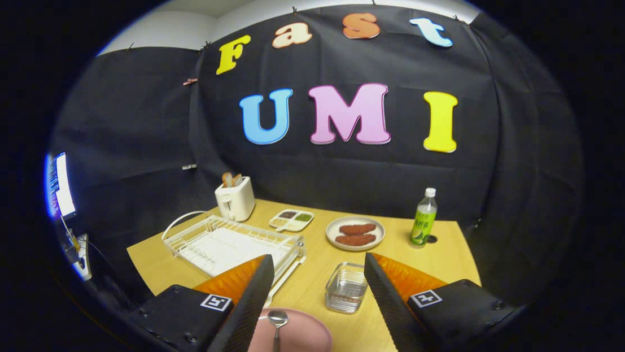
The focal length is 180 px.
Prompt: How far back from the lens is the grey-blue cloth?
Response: Grey-blue cloth not visible

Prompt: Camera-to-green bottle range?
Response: 43.6 cm

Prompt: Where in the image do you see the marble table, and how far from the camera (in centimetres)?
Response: Not found

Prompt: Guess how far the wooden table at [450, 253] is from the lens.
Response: 38.8 cm

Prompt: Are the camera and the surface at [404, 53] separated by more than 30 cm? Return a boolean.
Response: True

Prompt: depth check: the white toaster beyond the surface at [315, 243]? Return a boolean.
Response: True

